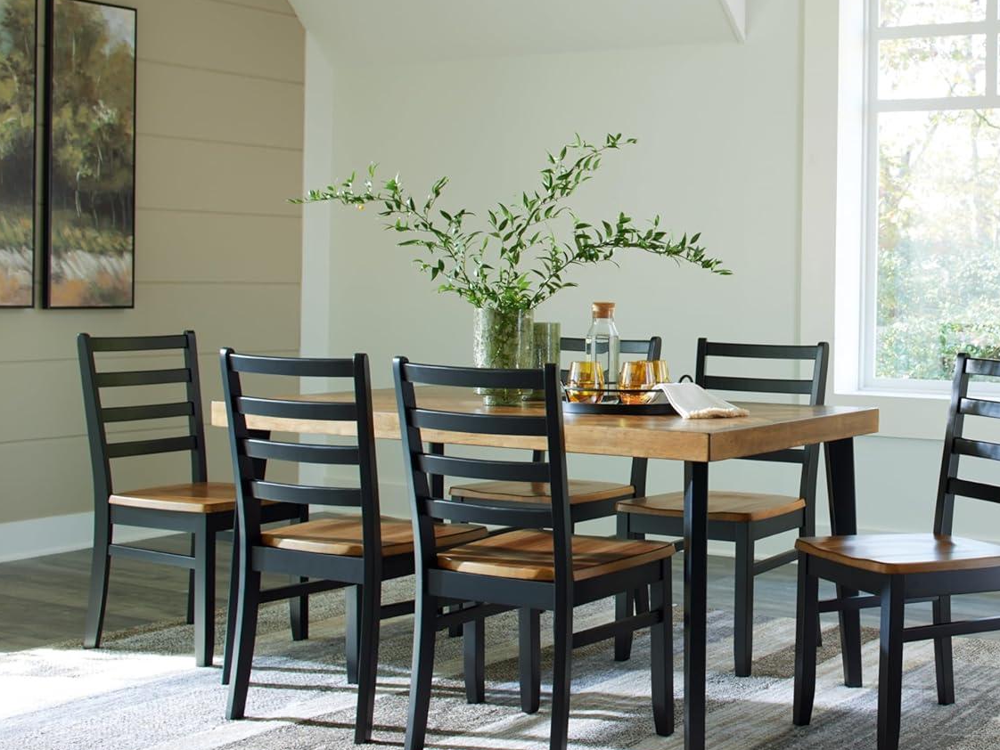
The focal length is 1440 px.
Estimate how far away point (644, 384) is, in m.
3.627
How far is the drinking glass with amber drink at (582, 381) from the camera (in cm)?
364.3
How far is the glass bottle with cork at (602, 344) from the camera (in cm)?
364.5
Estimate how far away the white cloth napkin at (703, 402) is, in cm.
340.2
